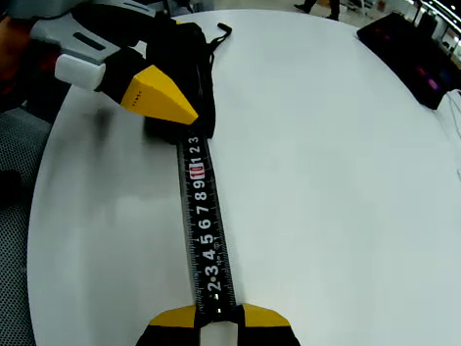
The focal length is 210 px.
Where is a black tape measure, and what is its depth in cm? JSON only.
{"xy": [209, 266], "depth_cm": 11.4}
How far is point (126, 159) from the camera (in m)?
0.171
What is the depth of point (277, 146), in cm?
16.5
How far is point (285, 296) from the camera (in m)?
0.126
